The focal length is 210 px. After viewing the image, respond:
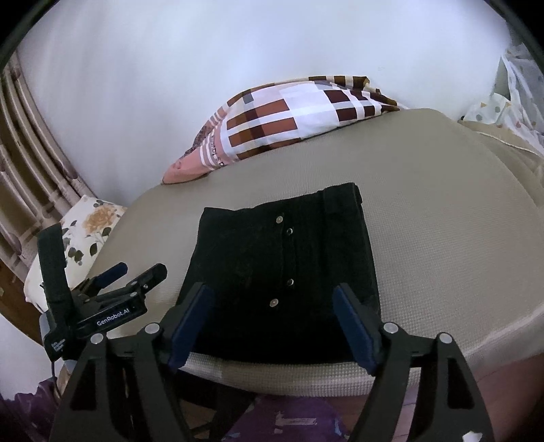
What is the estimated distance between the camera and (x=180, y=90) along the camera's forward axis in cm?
57.2

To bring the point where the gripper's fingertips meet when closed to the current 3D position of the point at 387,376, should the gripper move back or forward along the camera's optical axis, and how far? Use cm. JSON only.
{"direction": "back", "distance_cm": 8.2}

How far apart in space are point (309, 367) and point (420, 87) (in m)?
0.809

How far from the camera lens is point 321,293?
7.32 inches

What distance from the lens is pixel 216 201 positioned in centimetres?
45.7

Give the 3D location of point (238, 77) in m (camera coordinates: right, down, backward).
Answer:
(-0.104, -0.494, -0.539)

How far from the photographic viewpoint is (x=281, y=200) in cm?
28.2

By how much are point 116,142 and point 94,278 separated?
34.27 inches

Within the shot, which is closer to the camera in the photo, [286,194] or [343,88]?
[286,194]

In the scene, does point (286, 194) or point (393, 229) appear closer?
point (393, 229)

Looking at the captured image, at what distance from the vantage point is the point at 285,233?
0.821ft

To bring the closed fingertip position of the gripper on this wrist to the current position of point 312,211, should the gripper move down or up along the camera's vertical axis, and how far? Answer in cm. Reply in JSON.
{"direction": "up", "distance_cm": 5.9}

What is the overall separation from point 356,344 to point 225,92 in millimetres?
743

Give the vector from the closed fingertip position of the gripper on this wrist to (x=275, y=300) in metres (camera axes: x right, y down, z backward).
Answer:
(0.004, 0.035, -0.077)

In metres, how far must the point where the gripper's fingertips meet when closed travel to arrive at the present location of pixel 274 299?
0.086

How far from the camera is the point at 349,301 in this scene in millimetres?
95

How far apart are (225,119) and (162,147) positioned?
372 millimetres

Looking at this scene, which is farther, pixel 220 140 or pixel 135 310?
pixel 220 140

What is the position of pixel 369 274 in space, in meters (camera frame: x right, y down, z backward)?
(0.087, 0.038, -0.167)

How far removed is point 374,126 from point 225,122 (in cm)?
40.3

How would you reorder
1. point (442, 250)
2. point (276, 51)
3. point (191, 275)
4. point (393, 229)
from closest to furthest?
point (442, 250), point (393, 229), point (191, 275), point (276, 51)

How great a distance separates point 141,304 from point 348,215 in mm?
215

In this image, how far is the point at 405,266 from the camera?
20.0 cm

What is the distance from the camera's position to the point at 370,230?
252mm

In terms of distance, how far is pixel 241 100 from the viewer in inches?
22.04

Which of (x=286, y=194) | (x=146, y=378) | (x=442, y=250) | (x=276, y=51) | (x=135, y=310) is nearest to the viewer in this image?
(x=146, y=378)

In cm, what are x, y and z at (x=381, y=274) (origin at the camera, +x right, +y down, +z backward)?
(12.4, 4.9, -20.8)
